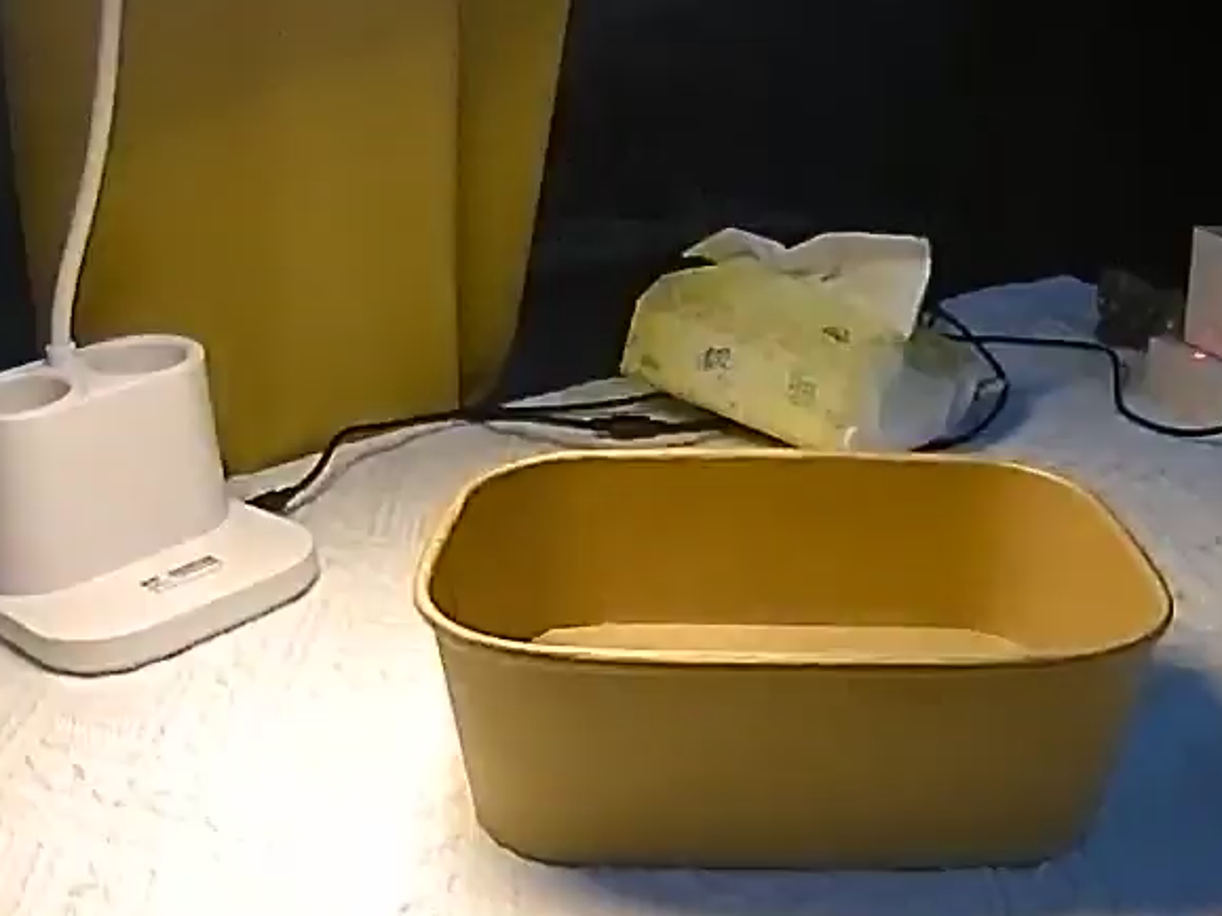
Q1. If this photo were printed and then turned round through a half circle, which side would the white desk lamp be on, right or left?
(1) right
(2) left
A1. (1) right

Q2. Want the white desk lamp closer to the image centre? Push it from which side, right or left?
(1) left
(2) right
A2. (1) left

